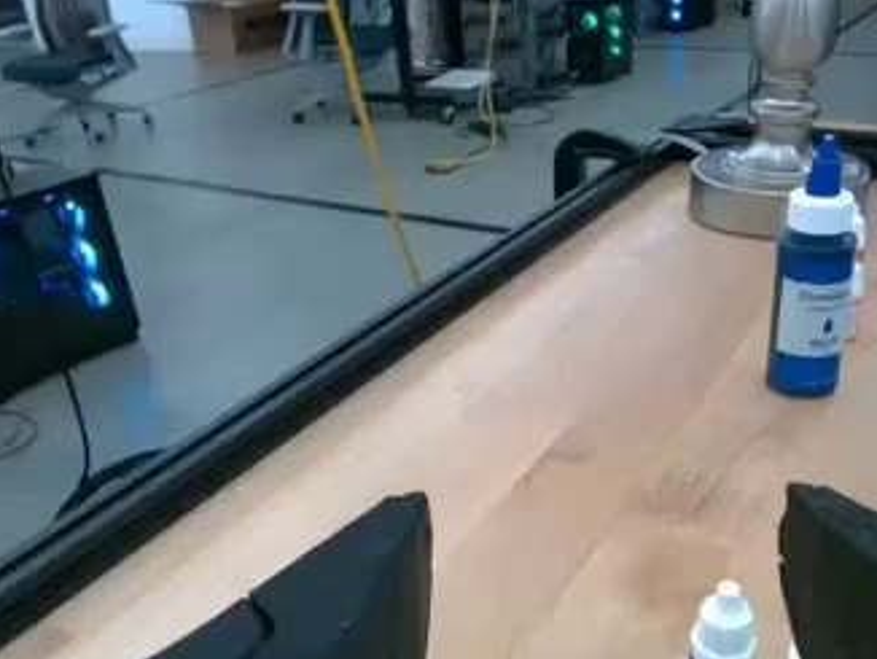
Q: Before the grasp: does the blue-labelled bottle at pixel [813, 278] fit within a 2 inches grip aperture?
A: yes
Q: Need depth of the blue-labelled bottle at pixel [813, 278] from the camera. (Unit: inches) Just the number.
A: 15.1
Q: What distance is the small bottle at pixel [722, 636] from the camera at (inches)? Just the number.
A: 9.2
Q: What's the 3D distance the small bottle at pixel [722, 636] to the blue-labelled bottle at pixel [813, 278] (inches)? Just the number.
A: 7.9
